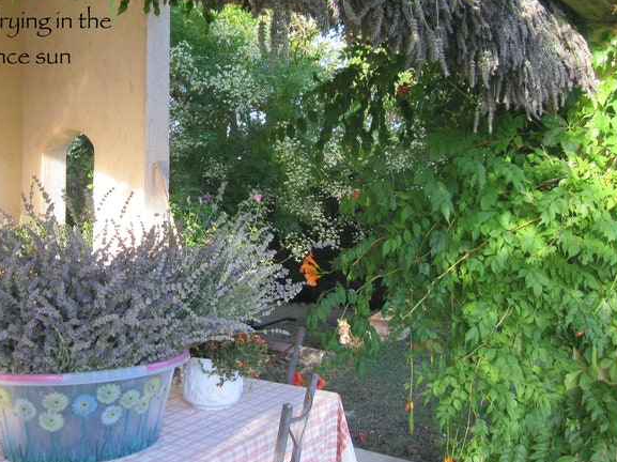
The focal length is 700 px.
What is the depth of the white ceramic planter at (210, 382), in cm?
198.6
